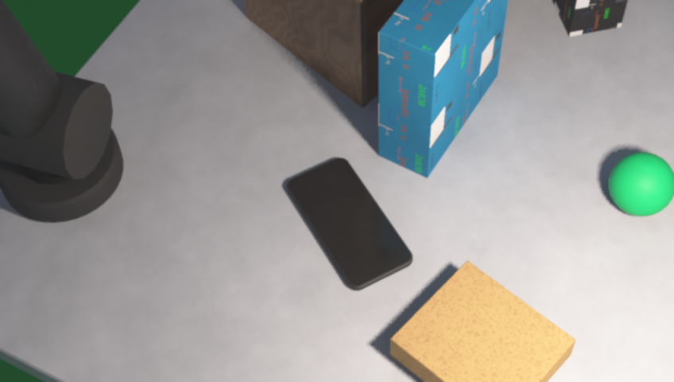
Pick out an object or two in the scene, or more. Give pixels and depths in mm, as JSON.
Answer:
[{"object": "phone", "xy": [349, 224], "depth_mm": 1119}, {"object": "ball", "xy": [641, 184], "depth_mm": 1073}]

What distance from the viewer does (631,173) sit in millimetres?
1079

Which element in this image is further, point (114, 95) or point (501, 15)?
point (114, 95)

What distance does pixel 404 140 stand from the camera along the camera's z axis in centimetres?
112.8

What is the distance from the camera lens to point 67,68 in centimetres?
222.2

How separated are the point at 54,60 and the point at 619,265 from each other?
1.487m

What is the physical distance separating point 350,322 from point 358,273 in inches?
2.08

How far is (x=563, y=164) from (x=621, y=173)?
0.088 m

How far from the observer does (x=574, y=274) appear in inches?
42.74

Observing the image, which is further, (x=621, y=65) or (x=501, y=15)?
(x=621, y=65)

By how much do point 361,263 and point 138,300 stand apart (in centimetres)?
22.9

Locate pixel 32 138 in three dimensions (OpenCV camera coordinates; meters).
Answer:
(-0.299, -0.052, 1.049)

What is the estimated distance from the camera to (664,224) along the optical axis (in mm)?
1116

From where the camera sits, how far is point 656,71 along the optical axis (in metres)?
1.235

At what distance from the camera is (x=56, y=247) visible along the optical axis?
112.4 cm

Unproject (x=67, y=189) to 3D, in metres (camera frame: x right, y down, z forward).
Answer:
(-0.283, -0.002, 1.123)

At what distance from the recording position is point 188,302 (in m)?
1.081

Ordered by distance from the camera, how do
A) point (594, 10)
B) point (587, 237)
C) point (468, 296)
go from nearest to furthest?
point (468, 296)
point (587, 237)
point (594, 10)
